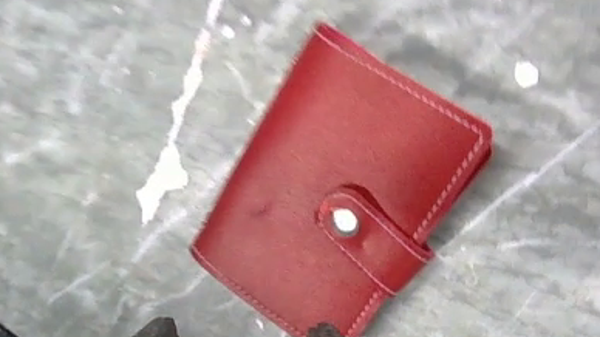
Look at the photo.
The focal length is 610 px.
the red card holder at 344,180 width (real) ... 8cm
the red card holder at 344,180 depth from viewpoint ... 21cm
